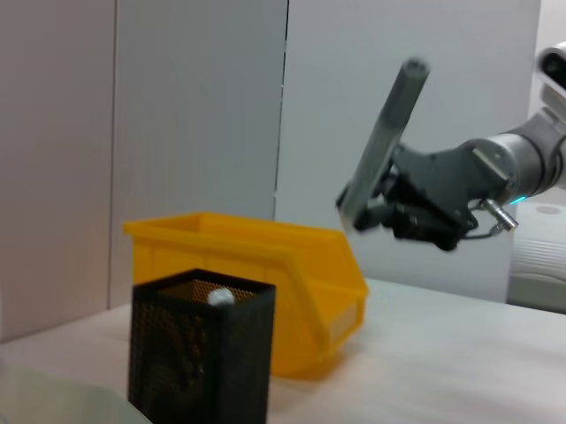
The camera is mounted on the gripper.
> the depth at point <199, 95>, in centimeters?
75.4 centimeters.
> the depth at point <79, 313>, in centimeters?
61.1 centimeters.
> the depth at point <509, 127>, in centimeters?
82.7 centimeters.
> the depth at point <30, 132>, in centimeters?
52.7 centimeters.
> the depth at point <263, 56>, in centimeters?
89.2 centimeters.
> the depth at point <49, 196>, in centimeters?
55.7 centimeters.
